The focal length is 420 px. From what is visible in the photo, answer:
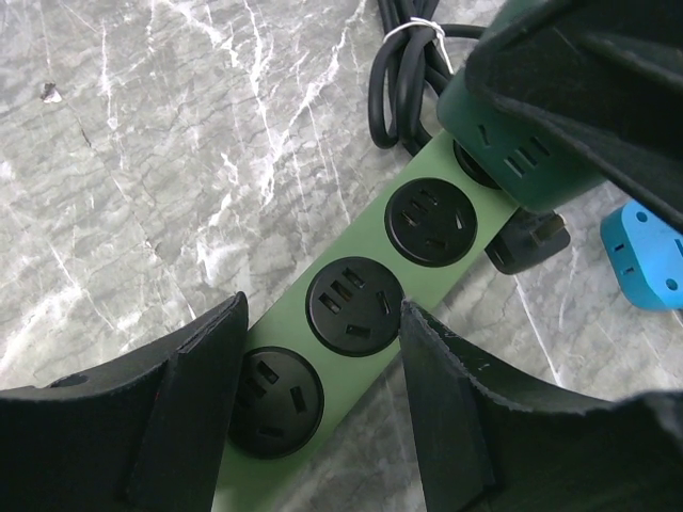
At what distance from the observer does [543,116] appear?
4.22 inches

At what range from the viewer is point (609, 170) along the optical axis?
9.6 cm

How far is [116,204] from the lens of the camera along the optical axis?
0.198m

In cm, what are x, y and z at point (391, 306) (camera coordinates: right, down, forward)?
(1.9, 1.7, 15.3)

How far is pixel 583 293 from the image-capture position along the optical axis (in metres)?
0.207

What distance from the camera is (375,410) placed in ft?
0.581

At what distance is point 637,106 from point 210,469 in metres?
0.135

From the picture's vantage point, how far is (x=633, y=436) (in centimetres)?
3.8

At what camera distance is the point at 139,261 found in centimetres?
18.9

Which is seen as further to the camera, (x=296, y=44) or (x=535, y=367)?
(x=296, y=44)

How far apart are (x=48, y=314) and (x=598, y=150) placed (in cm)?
20.8

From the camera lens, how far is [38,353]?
0.171 metres

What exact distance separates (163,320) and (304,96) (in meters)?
0.140

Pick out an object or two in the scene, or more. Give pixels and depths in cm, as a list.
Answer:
- desk [128,161]: 20.7 cm
- dark green plug [525,149]: 13.8 cm
- power strip [352,304]: 15.1 cm

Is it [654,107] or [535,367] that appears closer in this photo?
[654,107]

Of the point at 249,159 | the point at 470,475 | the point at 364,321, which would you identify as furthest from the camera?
the point at 249,159

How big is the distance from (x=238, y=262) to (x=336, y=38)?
153 millimetres

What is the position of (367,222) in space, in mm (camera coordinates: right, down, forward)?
(11, -14, 162)
